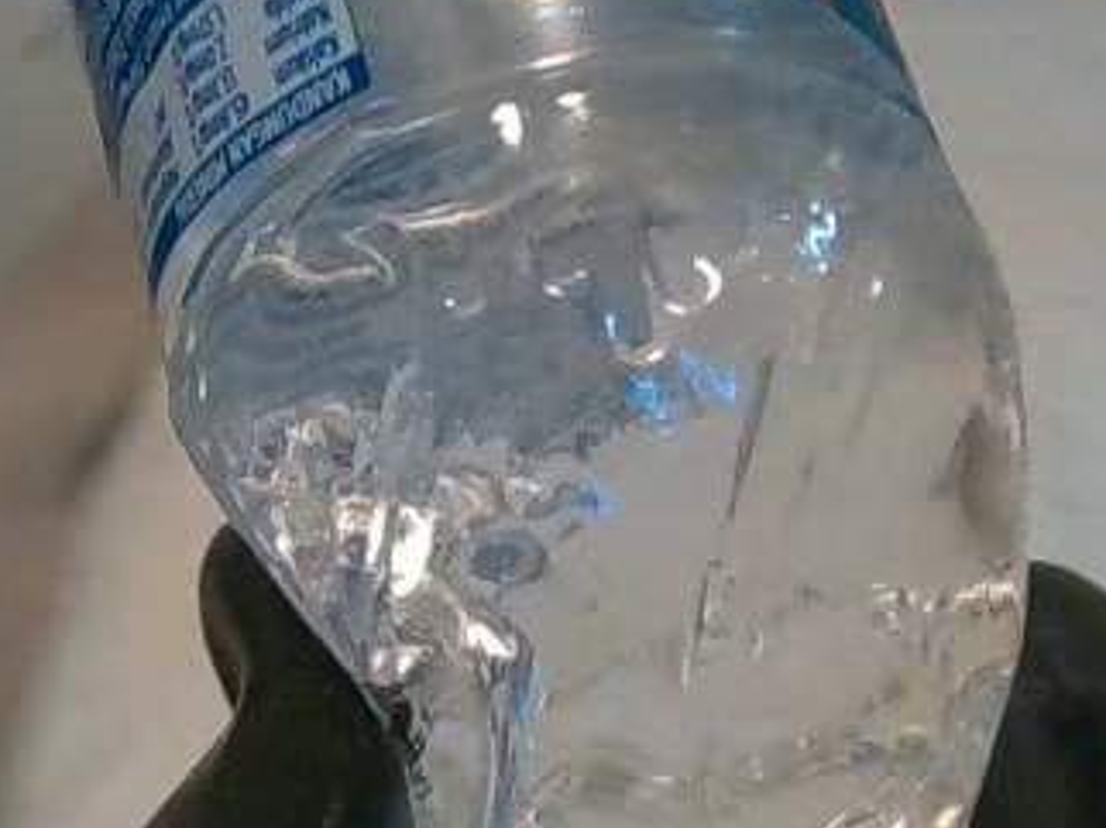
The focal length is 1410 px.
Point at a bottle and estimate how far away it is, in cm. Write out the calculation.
Position in the image: (575, 280)
Endpoints: (276, 575), (992, 267)
Apparent size = √((992 − 276)² + (575 − 267)²) = 779 px
True size ≈ 5.1 cm
Distance = focal length × true size ÷ apparent size = 1410 × 5.1 ÷ 779 = 9.2 cm
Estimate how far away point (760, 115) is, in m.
0.09
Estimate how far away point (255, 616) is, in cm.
9.0
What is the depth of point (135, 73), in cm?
10.4
